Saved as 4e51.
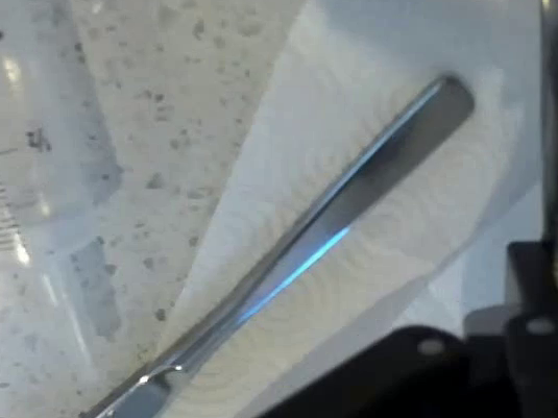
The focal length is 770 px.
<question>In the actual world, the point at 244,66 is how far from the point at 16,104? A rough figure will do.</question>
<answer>Best guess: 6 cm.</answer>
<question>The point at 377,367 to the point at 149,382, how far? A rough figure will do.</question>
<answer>Close to 13 cm.</answer>
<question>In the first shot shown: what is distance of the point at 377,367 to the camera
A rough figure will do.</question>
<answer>Depth: 11 cm.</answer>
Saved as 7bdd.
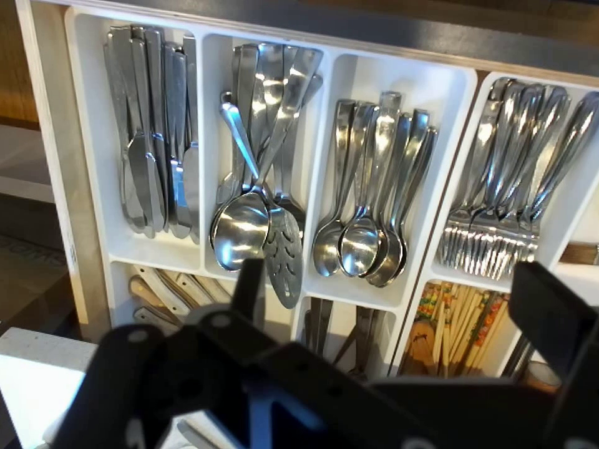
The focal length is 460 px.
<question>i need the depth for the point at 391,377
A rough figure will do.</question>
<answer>Roughly 58 cm from the viewpoint.</answer>
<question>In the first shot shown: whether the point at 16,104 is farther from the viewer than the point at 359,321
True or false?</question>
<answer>False.</answer>
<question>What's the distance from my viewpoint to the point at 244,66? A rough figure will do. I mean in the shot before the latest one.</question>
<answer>Looks like 21 cm.</answer>
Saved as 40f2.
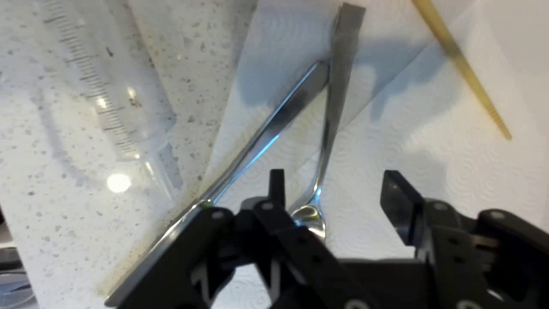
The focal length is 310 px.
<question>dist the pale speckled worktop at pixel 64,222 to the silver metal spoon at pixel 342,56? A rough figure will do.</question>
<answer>approx 21 cm</answer>
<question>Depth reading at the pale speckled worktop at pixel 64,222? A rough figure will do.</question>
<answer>20 cm, roughly.</answer>
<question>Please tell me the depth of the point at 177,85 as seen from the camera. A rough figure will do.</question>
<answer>Somewhere near 18 cm.</answer>
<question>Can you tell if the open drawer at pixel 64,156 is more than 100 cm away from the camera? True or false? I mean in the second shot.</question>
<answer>False.</answer>
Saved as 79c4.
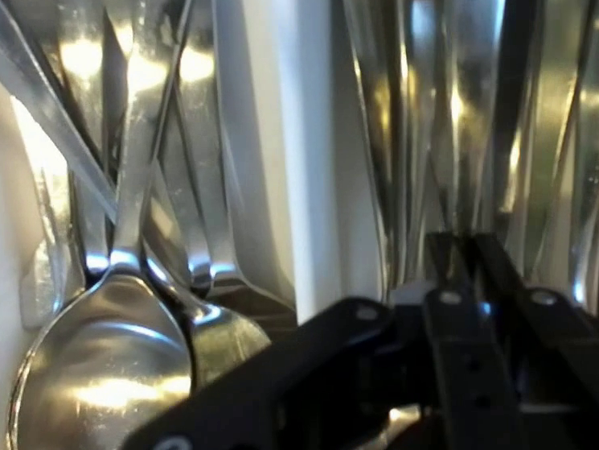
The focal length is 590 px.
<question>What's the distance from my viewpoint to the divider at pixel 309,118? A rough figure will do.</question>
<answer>16 cm from the camera.</answer>
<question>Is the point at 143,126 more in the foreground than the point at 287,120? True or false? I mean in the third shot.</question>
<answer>True.</answer>
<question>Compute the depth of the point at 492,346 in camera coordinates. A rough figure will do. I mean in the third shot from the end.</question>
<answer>The point at 492,346 sits about 55 cm away.</answer>
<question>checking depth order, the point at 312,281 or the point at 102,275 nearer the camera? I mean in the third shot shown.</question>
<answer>That's the point at 312,281.</answer>
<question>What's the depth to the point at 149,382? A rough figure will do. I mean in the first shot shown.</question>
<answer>Estimated at 23 cm.</answer>
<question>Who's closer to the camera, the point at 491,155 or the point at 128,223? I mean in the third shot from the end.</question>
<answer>Going with the point at 491,155.</answer>
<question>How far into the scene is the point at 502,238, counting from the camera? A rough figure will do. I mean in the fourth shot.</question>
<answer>It's 19 cm away.</answer>
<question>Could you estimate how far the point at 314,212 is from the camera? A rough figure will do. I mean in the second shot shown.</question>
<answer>The depth is 48 cm.</answer>
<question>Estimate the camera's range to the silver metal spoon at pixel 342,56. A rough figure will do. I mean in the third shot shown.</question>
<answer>The camera is 20 cm from the silver metal spoon at pixel 342,56.</answer>
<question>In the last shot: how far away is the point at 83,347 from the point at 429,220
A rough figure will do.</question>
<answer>~12 cm</answer>
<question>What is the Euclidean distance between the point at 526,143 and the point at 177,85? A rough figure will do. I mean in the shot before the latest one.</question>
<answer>They're about 27 cm apart.</answer>
